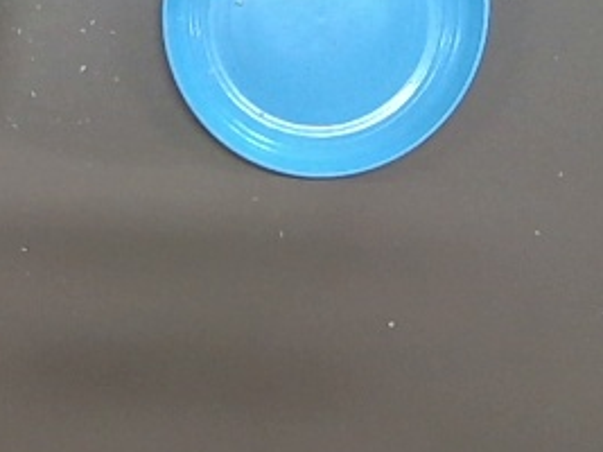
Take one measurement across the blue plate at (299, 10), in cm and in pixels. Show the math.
True size ≈ 19.8 cm
Edges: (163, 10), (488, 10)
Size in the image = 488 − 163 = 325 px
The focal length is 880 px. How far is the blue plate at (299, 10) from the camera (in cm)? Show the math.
Distance = focal length × true size / size in the image = 880 × 19.8 / 325 = 53.6 cm
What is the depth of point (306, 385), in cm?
61.3
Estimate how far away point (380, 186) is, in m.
0.580
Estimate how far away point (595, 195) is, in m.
0.579
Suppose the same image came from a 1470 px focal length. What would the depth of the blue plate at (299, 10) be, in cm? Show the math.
Distance = focal length × true size / size in the image = 1470 × 19.8 / 325 = 89.6 cm
